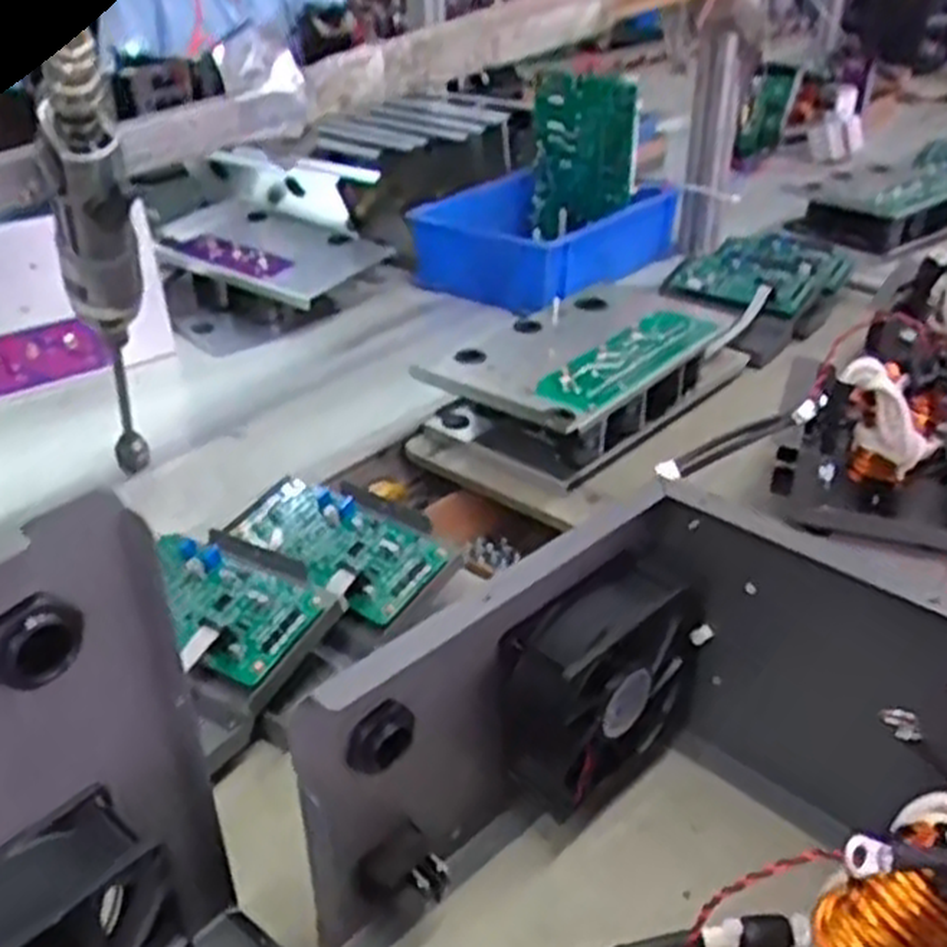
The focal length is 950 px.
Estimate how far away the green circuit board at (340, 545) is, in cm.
59.6
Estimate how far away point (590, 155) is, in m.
1.098
